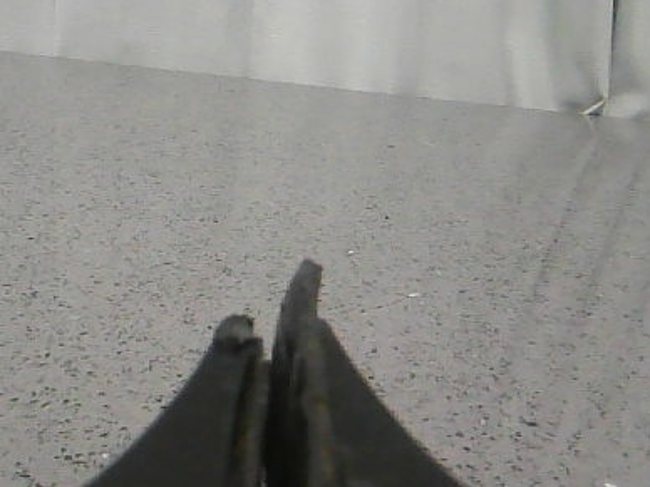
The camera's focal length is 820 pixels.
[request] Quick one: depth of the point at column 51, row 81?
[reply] 674 mm.
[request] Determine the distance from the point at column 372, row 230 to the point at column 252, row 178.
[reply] 96 mm.
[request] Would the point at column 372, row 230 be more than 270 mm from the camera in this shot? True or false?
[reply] True.
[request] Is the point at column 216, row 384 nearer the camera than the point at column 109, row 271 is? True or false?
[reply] True.
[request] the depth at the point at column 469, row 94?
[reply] 793 mm.
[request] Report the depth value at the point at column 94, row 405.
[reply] 275 mm.
